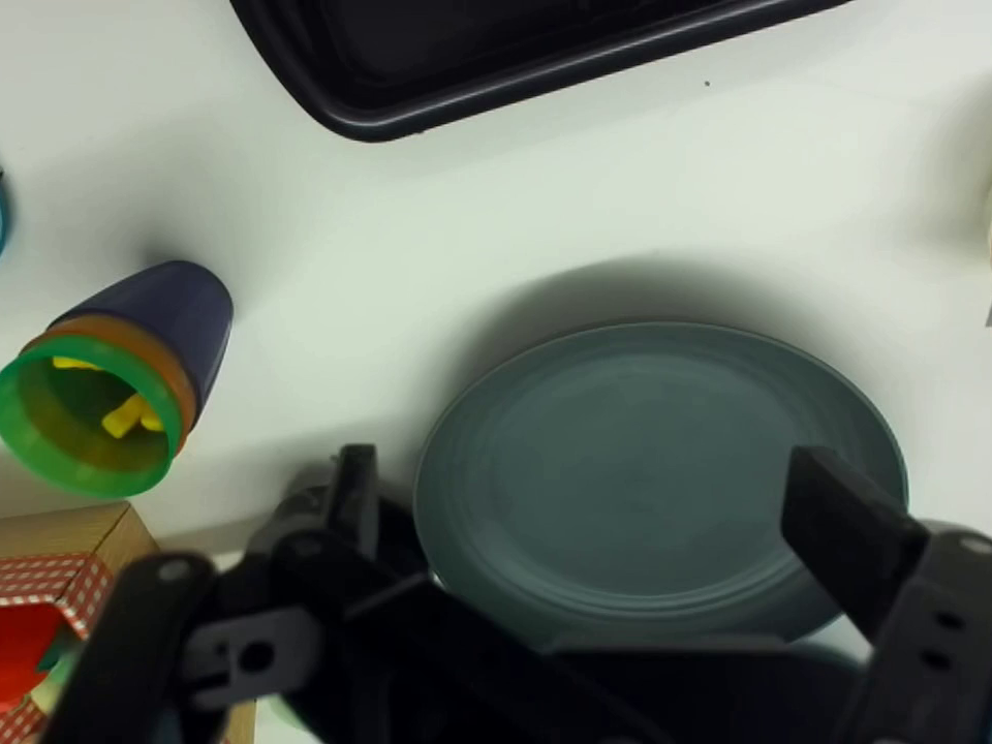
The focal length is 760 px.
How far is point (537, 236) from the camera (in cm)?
36.2
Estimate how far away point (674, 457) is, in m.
0.417
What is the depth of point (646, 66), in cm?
31.3
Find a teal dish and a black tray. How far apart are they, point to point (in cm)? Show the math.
Teal dish: at (599, 484), depth ~ 43.5 cm
Black tray: at (393, 65), depth ~ 32.2 cm
Difference in the image plane ~ 22.5 cm
Depth difference = 43.5 - 32.2 = 11.3 cm
Distance = sqrt(difference in the image plane**2 + depth difference**2) = sqrt(22.5**2 + 11.3**2) = 25.2 cm
